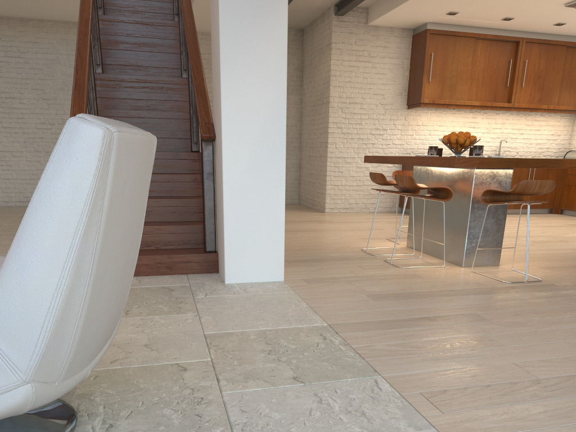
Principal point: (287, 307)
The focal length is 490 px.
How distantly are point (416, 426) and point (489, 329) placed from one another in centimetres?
124

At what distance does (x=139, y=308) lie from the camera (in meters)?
3.00

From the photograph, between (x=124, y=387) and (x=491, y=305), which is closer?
(x=124, y=387)

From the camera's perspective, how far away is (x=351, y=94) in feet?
25.2

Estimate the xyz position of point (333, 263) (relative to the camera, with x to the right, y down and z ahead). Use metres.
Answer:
(0.40, -0.39, 4.34)

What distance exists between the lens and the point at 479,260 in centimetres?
429

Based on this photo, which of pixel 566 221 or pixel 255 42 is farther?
pixel 566 221

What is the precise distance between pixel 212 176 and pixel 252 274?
0.82 metres

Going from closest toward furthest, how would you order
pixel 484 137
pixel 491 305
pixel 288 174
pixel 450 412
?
1. pixel 450 412
2. pixel 491 305
3. pixel 484 137
4. pixel 288 174

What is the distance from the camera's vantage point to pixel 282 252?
3.64 metres

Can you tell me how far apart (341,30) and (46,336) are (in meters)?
7.59

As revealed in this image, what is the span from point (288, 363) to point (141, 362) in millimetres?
667

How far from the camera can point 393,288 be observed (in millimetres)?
3543

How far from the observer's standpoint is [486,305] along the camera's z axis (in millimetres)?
3190

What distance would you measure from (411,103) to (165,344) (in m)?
6.86

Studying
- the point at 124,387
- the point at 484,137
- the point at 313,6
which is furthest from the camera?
the point at 484,137

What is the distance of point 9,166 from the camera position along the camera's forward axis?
8.11 meters

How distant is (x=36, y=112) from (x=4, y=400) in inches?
328

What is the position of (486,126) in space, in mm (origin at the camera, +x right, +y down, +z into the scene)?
(3411, -3107, 8412)

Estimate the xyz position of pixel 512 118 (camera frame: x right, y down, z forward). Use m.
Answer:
(3.88, -3.27, 8.50)

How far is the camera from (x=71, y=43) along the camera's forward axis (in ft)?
25.7

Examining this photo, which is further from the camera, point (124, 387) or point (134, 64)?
point (134, 64)

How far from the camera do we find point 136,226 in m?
1.50
